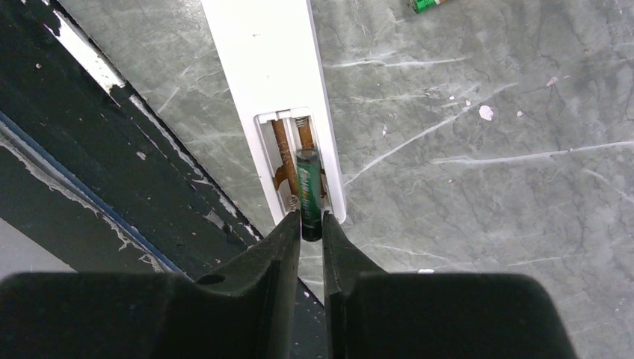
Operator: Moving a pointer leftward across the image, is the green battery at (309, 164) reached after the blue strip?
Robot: No.
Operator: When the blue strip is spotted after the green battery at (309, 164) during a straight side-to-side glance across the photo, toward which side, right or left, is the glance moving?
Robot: Left.
